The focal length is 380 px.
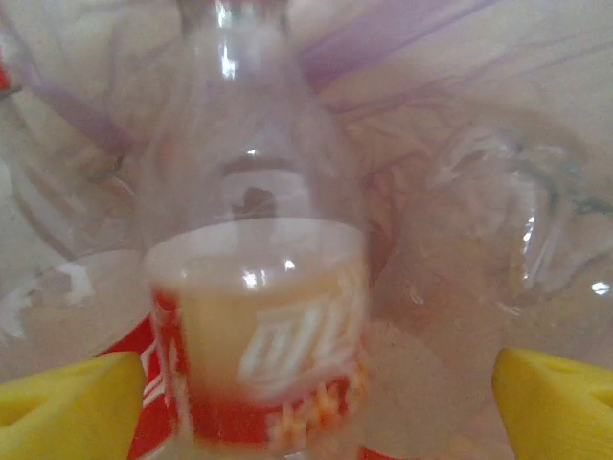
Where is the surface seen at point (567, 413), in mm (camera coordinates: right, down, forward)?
(46, 33, 67)

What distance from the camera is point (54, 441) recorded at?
64 millimetres

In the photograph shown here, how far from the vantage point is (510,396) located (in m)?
0.086

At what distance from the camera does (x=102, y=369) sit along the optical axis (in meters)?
0.080

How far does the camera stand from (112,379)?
0.081m

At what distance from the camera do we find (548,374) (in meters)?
0.073

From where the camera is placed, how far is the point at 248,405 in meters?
0.090

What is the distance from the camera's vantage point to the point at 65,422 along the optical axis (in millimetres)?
66

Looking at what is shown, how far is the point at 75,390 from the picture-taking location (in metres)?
0.071

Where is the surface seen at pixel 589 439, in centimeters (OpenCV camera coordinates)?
(4.6, 3.5, 6.2)

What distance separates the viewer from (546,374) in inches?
2.90

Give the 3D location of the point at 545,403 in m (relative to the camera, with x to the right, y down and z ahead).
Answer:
(0.046, 0.034, 0.073)
